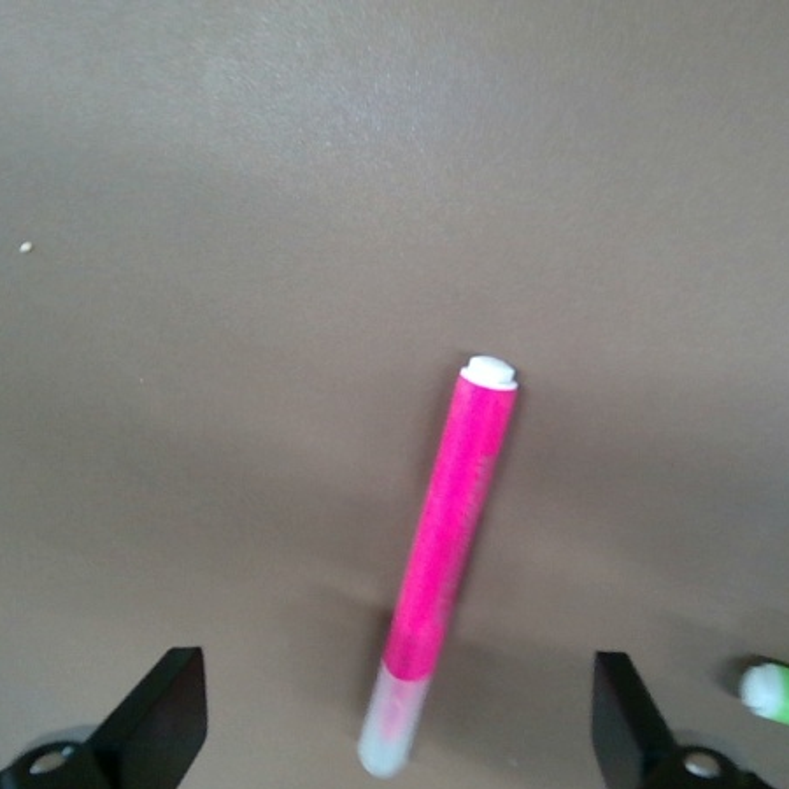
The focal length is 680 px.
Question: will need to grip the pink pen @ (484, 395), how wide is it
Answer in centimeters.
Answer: 1.6 centimeters

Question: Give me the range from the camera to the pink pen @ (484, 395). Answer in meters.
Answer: 0.178 meters

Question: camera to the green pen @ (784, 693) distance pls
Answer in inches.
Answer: 7.5 inches

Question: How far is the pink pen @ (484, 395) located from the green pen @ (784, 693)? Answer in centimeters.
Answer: 12.1 centimeters

